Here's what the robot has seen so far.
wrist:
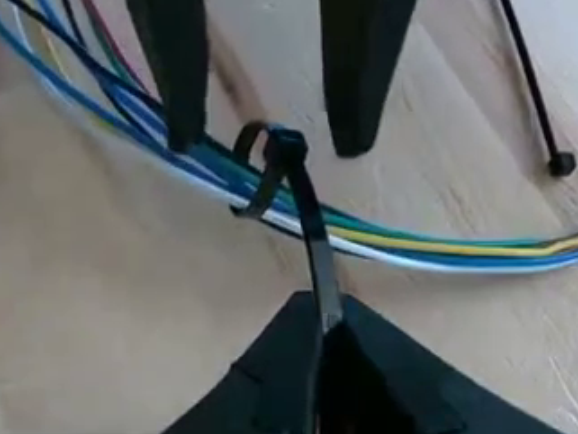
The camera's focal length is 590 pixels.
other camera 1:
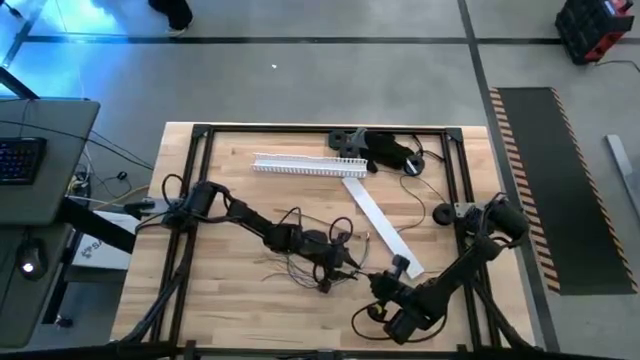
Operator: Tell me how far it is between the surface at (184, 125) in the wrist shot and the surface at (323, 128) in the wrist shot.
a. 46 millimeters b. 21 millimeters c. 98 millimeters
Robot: c.
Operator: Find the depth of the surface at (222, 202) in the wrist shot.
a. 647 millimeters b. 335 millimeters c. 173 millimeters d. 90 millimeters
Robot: c.
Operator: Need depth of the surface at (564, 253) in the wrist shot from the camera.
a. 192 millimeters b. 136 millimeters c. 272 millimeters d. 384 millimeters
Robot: a.
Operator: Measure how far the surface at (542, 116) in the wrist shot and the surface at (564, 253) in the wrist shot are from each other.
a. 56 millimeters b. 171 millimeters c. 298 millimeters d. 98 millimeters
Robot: a.
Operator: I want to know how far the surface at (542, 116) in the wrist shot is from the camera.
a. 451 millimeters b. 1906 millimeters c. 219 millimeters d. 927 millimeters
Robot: c.
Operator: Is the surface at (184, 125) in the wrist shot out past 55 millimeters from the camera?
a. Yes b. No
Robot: a.
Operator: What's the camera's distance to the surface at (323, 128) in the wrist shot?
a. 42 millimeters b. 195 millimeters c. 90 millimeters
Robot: b.
